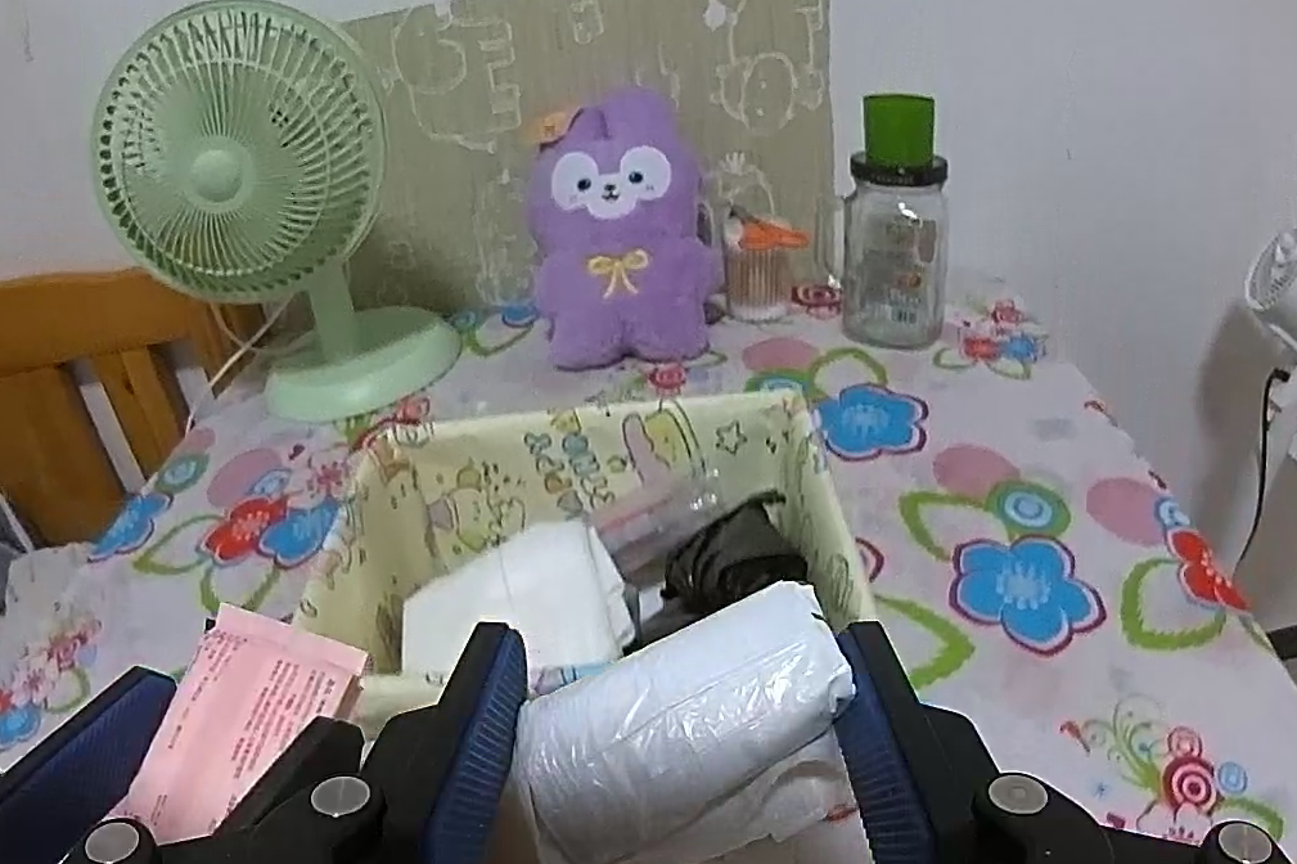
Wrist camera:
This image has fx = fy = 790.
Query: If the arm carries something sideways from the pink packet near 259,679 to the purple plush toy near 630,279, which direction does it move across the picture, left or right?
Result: right
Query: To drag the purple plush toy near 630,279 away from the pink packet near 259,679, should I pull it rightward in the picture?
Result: yes
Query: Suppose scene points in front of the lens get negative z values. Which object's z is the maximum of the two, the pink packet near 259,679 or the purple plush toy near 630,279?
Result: the pink packet
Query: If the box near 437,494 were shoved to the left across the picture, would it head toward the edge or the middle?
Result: the edge
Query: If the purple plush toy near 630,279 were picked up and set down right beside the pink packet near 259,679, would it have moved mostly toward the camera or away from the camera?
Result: toward the camera
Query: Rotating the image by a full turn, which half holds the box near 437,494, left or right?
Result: left
